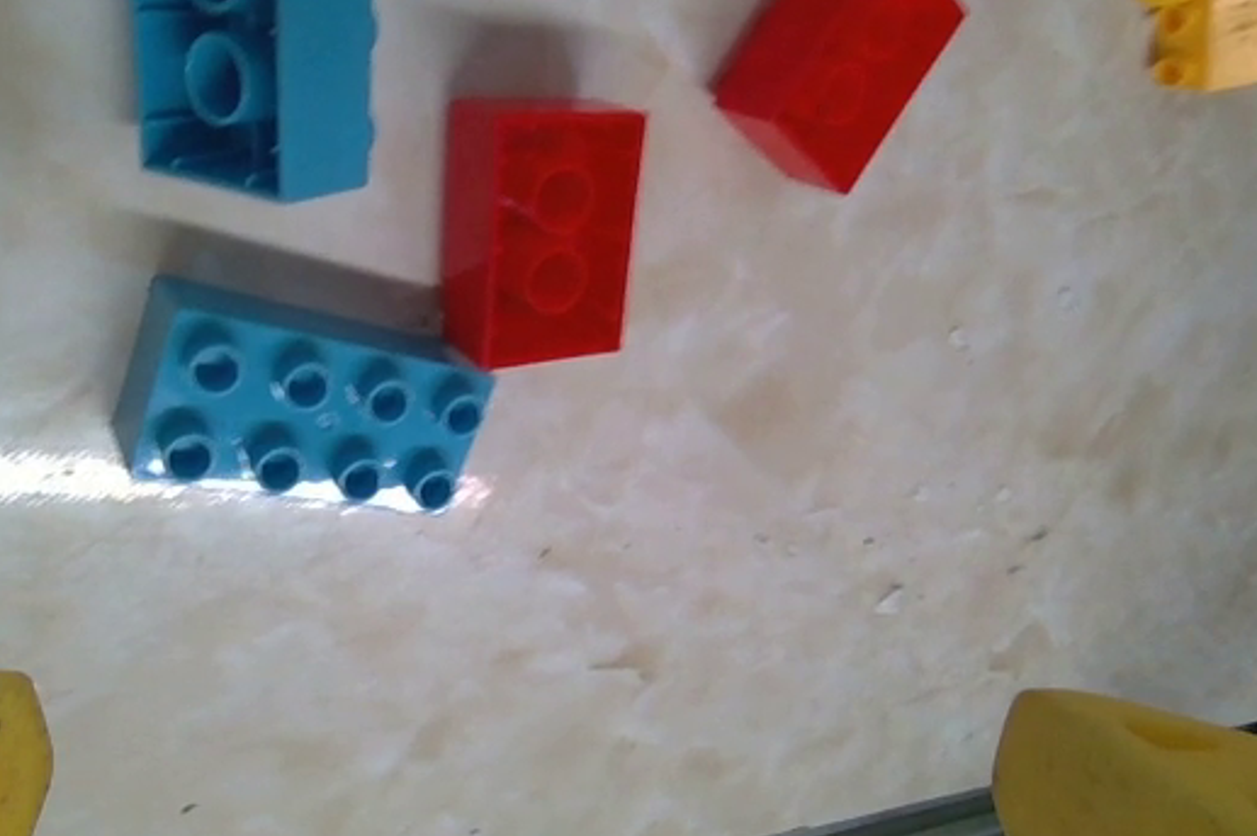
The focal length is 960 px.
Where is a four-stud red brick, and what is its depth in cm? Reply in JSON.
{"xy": [538, 232], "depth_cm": 17.8}
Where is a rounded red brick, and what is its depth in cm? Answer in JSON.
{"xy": [837, 47], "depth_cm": 19.3}
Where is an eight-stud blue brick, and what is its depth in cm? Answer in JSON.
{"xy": [302, 399], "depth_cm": 16.7}
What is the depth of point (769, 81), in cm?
19.7
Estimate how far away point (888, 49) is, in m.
0.201
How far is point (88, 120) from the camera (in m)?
0.154
